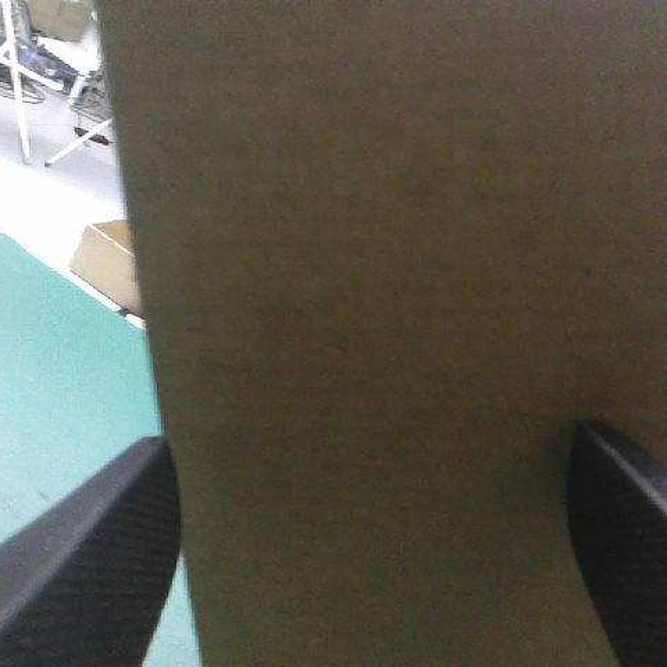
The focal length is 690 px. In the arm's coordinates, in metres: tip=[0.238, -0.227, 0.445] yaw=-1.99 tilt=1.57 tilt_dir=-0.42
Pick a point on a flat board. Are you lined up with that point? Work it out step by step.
Flat board: pixel (442, 306)
Spot straight below the gripper: (376, 479)
Gap right in the image ≈ -0.007 m (as if seen from straight overhead; perspective puts the point's pixel right of the landing spot)
Gap up in the image ≈ 0.003 m
Image right, in the arm's axes = (cos(yaw), sin(yaw)) = (cos(-1.99), sin(-1.99)) = (-0.407, -0.913)
Image up, in the arm's axes = (-sin(yaw), cos(yaw)) = (0.913, -0.407)
Move = gap right × image right + gap up × image up = -0.007 × (-0.407, -0.913) + 0.003 × (0.913, -0.407) = (0.006, 0.005) m
New position = tip + move = (0.238, -0.227) + (0.006, 0.005) = (0.244, -0.222) m
Length of the move = √(0.006² + 0.005²) = 0.008 m
Lined up (within 0.02 m)? 0.008 < 0.02, so yes
